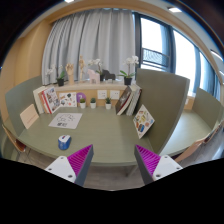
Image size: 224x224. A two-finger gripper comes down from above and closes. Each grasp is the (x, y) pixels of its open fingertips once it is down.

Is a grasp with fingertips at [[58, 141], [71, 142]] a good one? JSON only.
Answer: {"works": true}

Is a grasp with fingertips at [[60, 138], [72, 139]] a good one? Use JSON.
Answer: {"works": true}

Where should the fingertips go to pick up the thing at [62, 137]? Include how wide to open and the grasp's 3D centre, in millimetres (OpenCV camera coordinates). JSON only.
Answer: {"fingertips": [[57, 144], [69, 145]], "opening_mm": 80, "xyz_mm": [-275, 188, 415]}

